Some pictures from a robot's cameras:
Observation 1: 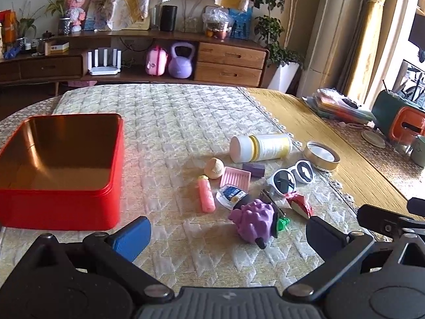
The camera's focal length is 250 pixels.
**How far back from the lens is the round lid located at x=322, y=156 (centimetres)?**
45.8 cm.

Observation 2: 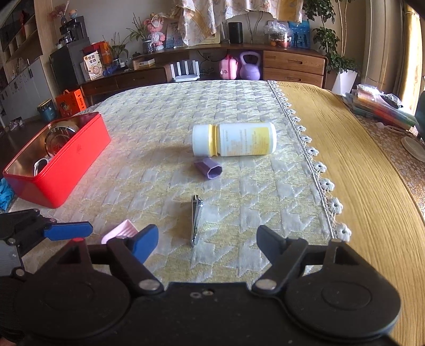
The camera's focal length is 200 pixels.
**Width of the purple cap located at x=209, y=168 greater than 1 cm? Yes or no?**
Yes.

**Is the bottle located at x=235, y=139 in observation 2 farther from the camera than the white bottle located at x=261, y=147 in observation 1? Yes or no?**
No.

